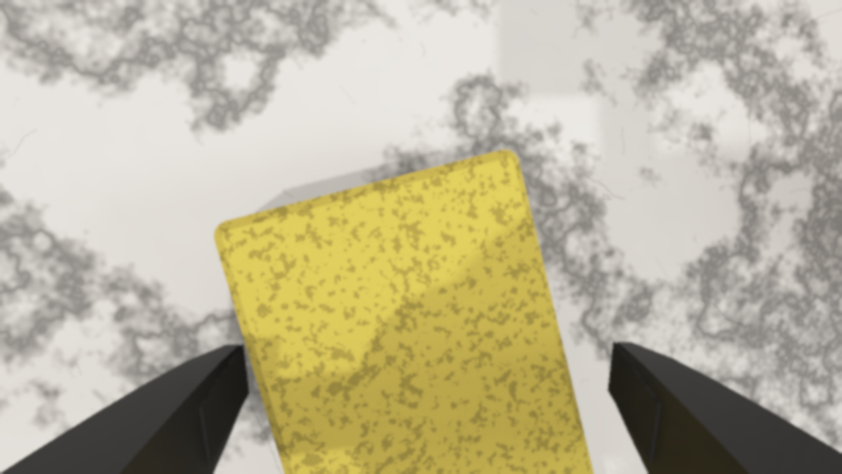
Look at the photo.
<question>lateral offset of the sponge from the gripper fingers? A rough figure will do.</question>
<answer>4 millimetres to the left, approximately.</answer>
<question>Find the gripper-frame vertical offset from the pointing axis to pixel (295, 163). A rough figure will do.</question>
<answer>Estimate: 45 millimetres up.</answer>
<question>What's the left-right and up-down distance between where the gripper is pointing and pixel (441, 59)? A rough figure will do.</question>
<answer>It needs 3 millimetres to the right and 69 millimetres up.</answer>
<question>Estimate how much forward motion is left before the fingertips draw level with pixel (771, 329). A rough figure will do.</question>
<answer>Something like 27 millimetres.</answer>
